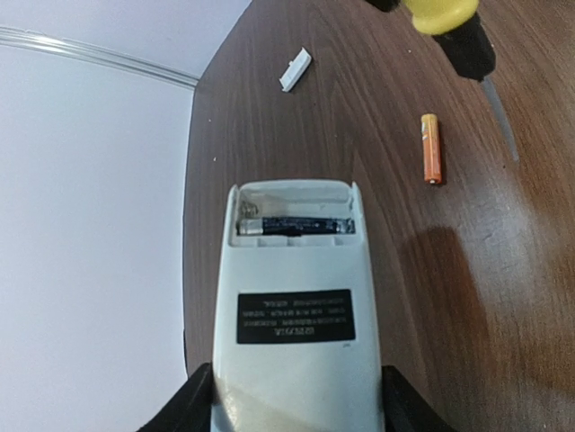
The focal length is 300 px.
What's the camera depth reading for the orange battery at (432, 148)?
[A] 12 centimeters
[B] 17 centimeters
B
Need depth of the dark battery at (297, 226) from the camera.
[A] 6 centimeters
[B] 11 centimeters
B
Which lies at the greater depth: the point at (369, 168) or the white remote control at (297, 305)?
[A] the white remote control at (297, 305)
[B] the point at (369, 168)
B
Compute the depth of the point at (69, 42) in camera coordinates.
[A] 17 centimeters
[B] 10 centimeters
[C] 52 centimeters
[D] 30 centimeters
C
